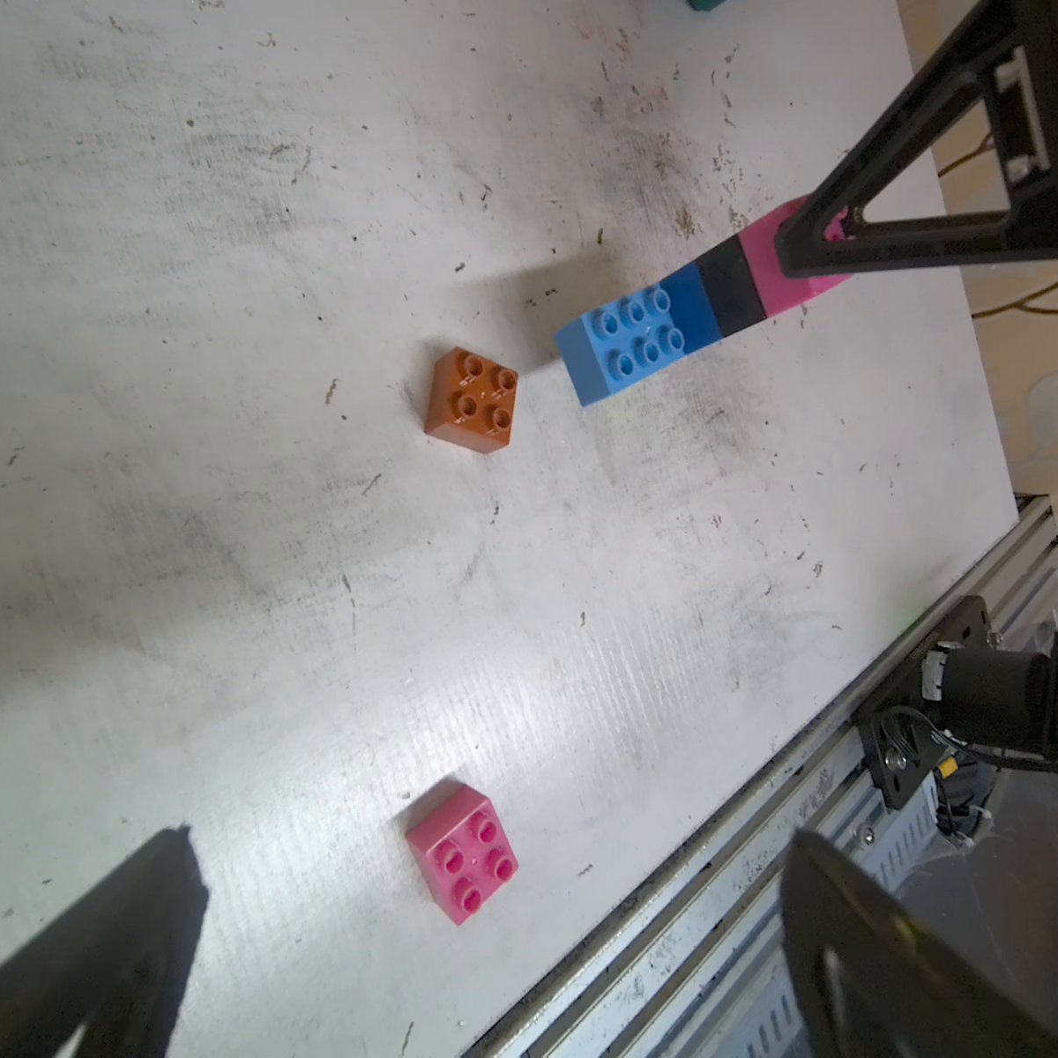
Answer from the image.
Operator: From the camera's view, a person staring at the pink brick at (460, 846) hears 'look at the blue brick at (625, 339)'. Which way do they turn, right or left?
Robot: right
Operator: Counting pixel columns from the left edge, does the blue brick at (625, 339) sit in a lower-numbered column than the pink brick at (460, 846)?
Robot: no
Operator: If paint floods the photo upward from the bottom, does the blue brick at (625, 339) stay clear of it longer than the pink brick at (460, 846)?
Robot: yes
